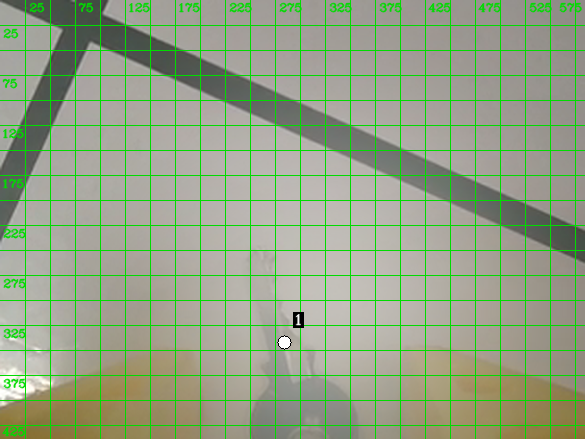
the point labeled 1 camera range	9 cm
